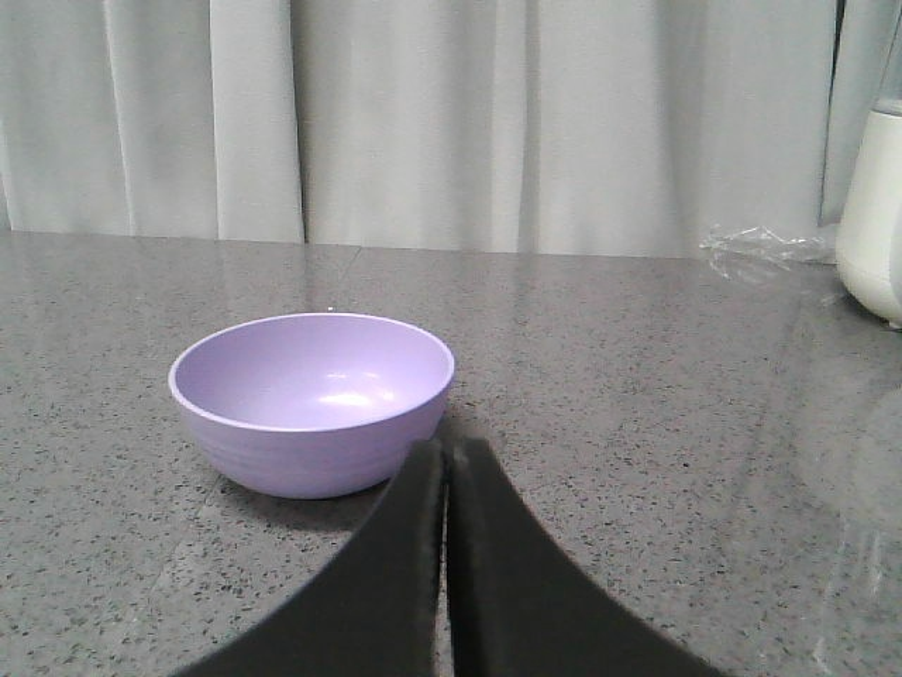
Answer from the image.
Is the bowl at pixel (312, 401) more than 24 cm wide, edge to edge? no
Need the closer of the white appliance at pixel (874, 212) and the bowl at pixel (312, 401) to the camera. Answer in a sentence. Of the white appliance at pixel (874, 212) and the bowl at pixel (312, 401), nearest the camera position is the bowl.
